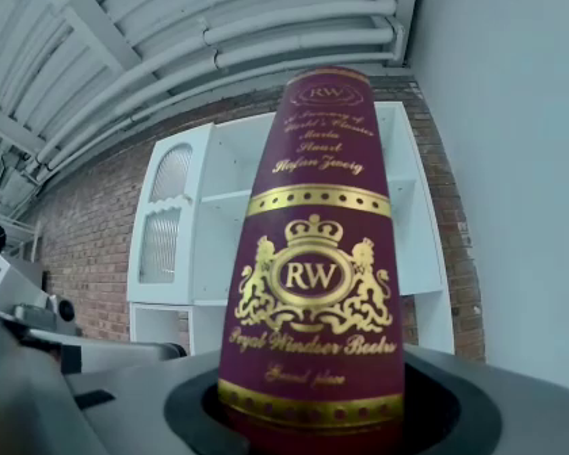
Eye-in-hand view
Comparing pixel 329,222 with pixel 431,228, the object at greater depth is pixel 431,228.
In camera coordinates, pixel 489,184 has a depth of 49.8 centimeters.
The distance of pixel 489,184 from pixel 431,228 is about 38.7 centimeters.
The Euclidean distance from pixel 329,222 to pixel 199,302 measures 60.8 centimeters.
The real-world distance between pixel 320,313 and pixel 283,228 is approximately 2.8 centimeters.
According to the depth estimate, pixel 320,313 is 5.1 centimeters from the camera.
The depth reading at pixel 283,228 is 6.4 centimeters.
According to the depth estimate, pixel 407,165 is 56.0 centimeters from the camera.
